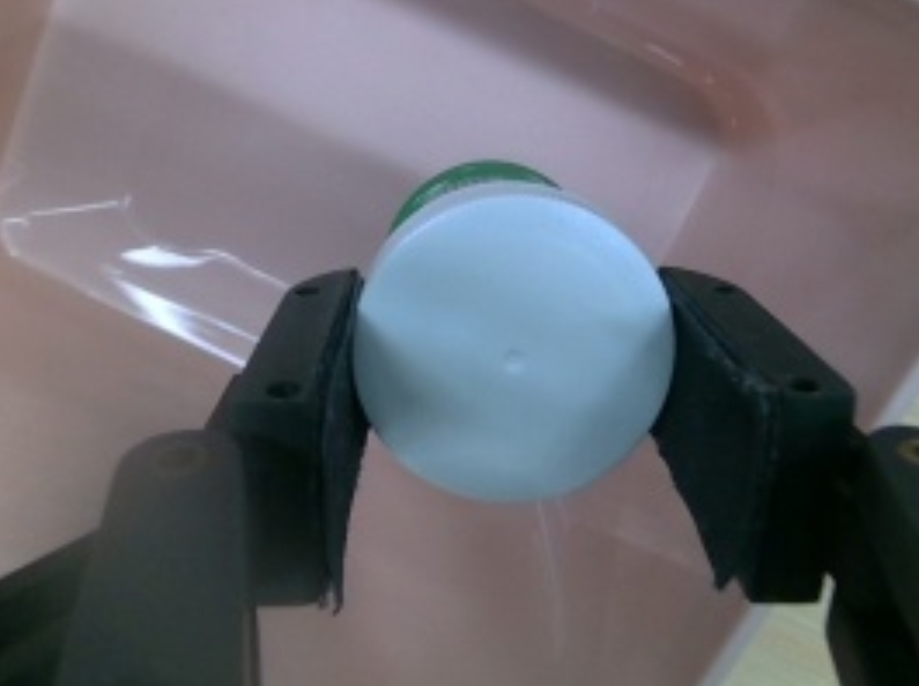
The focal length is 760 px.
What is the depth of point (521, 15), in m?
0.22
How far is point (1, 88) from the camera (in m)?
0.23
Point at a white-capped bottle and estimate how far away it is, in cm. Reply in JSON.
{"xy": [514, 372], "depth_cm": 9.1}
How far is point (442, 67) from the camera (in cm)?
22.4
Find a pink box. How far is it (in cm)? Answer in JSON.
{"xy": [105, 240], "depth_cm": 24.5}
